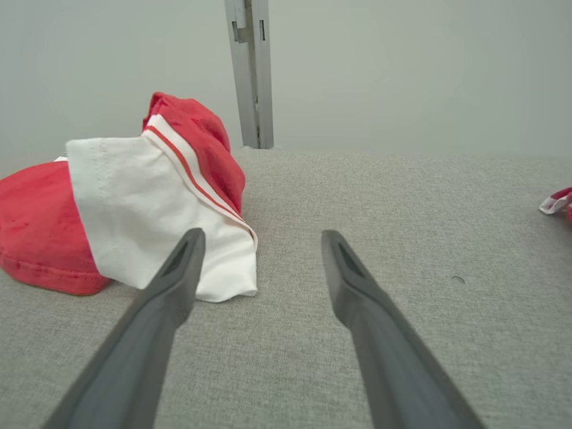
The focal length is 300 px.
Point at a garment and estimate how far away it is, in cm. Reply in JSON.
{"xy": [158, 180], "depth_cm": 16.7}
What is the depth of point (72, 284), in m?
0.212
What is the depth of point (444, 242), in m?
0.225
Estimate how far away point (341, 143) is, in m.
0.666
